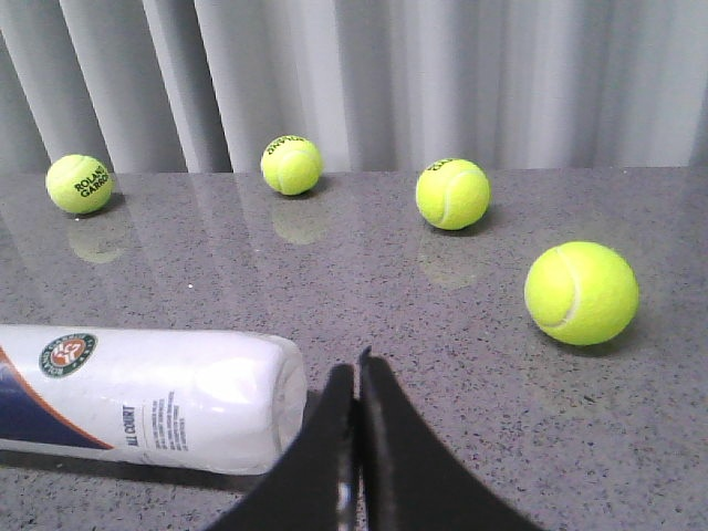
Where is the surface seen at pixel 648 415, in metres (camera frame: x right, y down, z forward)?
(0.157, 0.087, 0.295)

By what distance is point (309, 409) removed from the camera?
32.4cm

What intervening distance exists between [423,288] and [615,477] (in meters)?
0.19

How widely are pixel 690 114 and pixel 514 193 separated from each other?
0.19 metres

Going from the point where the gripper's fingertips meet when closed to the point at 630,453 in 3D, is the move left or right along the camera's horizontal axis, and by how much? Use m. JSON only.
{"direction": "right", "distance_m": 0.137}

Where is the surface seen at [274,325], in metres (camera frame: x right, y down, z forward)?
(-0.062, 0.054, 0.404)

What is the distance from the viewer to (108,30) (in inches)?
25.80

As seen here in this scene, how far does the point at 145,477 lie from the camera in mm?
295

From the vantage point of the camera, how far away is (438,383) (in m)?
0.33

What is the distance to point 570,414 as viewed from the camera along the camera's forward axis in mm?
302

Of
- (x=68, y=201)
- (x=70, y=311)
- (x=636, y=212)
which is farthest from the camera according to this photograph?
(x=68, y=201)

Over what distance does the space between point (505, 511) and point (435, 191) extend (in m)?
0.42

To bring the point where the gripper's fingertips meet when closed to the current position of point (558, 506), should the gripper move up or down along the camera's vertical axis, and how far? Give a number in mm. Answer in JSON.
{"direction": "down", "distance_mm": 86}

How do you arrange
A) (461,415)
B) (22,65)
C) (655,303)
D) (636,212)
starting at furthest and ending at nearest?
(22,65), (636,212), (655,303), (461,415)

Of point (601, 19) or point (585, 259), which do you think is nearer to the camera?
point (585, 259)

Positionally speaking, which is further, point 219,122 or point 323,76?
point 219,122

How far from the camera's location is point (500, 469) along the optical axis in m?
0.28

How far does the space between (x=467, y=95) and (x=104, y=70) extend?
1.454ft

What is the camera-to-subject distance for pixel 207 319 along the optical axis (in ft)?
1.38

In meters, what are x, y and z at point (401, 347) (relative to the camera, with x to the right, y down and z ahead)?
(0.029, 0.063, 0.365)

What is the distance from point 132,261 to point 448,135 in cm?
36.9

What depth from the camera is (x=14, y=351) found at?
0.901 feet

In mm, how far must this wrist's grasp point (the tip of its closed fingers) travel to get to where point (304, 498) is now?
50

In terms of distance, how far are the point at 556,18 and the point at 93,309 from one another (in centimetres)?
50.9

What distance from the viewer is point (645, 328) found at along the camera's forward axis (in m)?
0.36

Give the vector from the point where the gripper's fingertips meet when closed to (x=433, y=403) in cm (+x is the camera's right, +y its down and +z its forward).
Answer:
(4.3, 5.6, 20.2)

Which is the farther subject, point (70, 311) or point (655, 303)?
point (70, 311)
